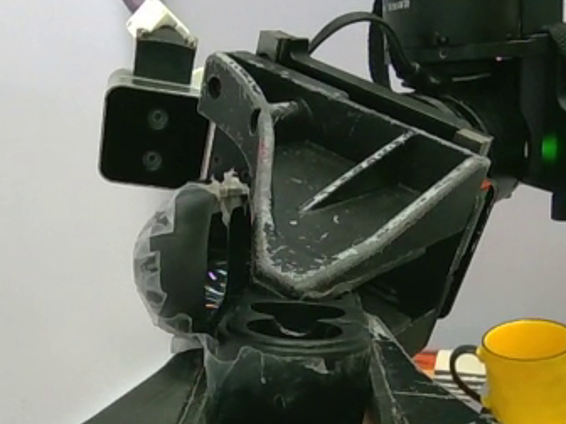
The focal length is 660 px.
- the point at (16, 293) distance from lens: 76.5 centimetres
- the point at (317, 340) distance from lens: 11.4 centimetres
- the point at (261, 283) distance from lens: 13.4 centimetres
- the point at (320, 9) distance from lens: 84.3 centimetres
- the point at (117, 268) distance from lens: 90.3 centimetres
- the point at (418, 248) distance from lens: 16.3 centimetres
